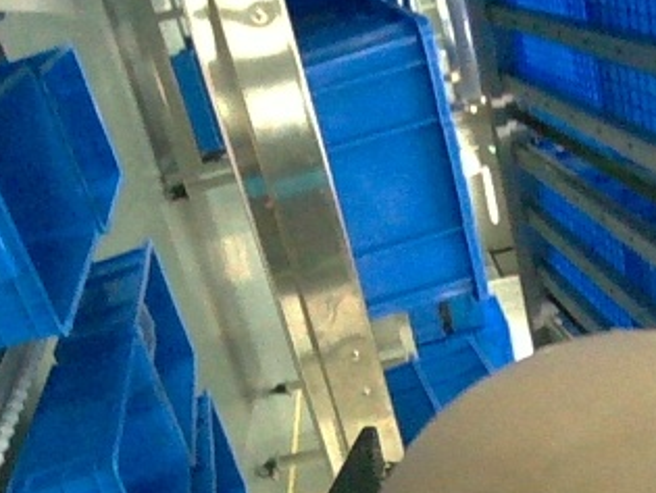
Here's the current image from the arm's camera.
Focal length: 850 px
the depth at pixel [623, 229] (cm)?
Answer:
Around 135.7 centimetres
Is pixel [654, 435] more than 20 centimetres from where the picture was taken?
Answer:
No
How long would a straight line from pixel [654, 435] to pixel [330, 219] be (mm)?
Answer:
Around 866 millimetres
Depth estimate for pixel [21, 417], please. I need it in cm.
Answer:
Around 147.8 centimetres
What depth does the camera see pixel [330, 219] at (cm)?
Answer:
Around 93.7 centimetres
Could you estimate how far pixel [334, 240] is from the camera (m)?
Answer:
Around 0.945 metres
